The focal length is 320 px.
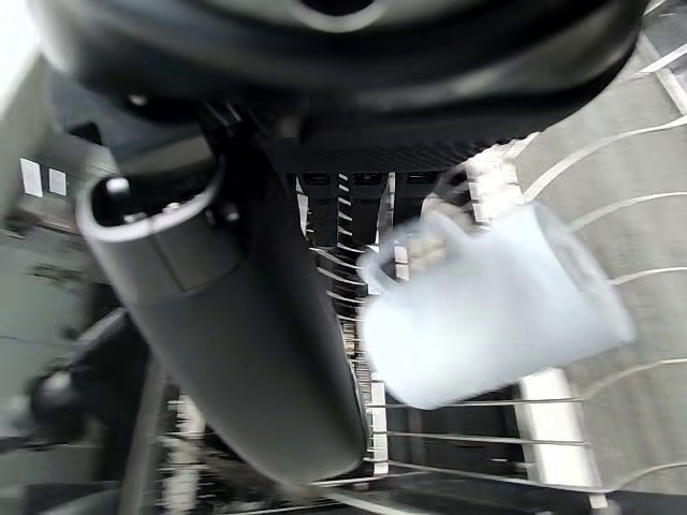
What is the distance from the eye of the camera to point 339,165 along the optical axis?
78mm

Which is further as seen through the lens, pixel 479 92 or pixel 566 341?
pixel 566 341

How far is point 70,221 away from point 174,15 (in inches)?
9.61

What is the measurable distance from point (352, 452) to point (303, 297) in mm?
57

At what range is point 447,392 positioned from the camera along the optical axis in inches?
6.84

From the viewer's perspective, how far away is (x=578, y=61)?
4.7cm

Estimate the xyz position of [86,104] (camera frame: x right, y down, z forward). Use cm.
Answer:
(-3.9, -2.3, 4.8)

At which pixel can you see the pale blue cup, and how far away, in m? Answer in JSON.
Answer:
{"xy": [516, 311], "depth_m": 0.151}

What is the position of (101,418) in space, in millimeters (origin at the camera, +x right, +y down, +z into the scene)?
(-149, 96, 193)

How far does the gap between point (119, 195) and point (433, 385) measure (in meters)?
0.166

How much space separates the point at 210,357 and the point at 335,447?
0.163 feet

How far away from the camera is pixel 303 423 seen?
0.079 m

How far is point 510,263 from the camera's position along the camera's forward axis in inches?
6.08

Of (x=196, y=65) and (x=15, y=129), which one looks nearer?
(x=196, y=65)

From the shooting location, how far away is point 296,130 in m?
0.058

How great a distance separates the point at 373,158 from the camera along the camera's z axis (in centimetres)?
7.5

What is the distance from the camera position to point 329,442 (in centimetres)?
8.7

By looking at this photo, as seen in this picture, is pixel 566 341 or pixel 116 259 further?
pixel 566 341
